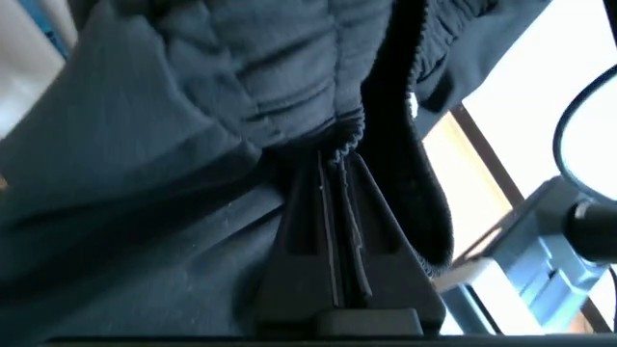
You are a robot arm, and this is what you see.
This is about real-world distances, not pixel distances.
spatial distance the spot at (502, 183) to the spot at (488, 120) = 0.36 m
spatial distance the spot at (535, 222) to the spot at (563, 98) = 1.05 m
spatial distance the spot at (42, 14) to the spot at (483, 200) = 1.78 m
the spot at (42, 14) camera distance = 0.65 m
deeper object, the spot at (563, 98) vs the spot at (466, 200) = the spot at (466, 200)
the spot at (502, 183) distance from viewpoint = 1.61 m
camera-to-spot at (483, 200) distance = 1.58 m
